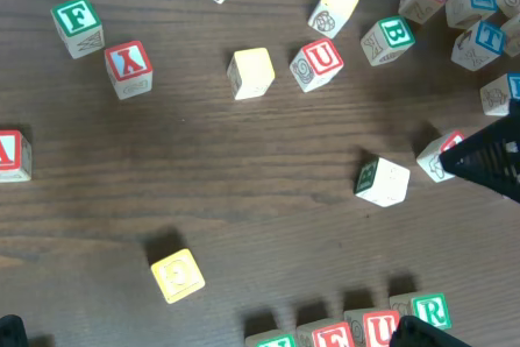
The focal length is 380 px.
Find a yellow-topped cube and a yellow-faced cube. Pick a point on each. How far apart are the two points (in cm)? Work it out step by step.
Yellow-topped cube: at (251, 73), depth ≈ 30.9 cm
Yellow-faced cube: at (178, 277), depth ≈ 27.0 cm
Offset across the image ≈ 16.9 cm
Depth offset = 30.9 - 27.0 = 3.9 cm
Distance = √(offset across the image² + depth offset²) = √(16.9² + 3.9²) = 17.3 cm
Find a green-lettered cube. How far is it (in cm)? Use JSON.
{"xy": [269, 345], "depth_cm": 27.1}
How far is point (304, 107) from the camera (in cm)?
34.9
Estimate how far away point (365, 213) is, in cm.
33.7
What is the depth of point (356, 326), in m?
0.296
